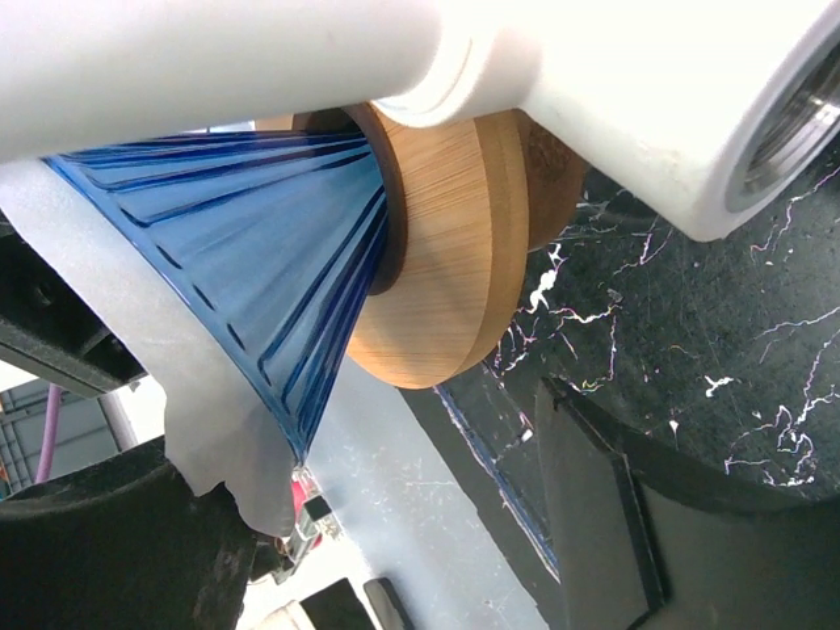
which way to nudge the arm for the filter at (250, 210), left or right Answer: left
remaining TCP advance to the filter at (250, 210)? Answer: 0.8 centimeters
